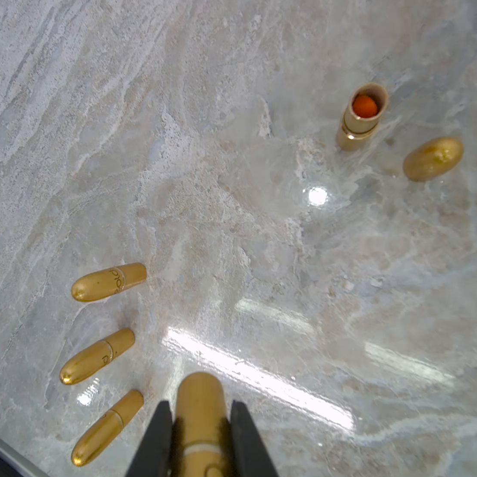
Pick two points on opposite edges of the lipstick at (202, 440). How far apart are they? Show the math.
True size ~ 1.5 cm
Opposite edges: (172, 440), (230, 440)
Size in the image = 230 - 172 = 58 px
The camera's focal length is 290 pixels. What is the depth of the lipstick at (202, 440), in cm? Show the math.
Depth = focal length * true size / size in the image = 290 * 1.5 / 58 = 7.5 cm
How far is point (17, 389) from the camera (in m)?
0.328
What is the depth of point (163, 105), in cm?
23.5
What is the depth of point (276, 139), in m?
0.208
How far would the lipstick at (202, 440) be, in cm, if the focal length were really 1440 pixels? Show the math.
Depth = focal length * true size / size in the image = 1440 * 1.5 / 58 = 37.2 cm
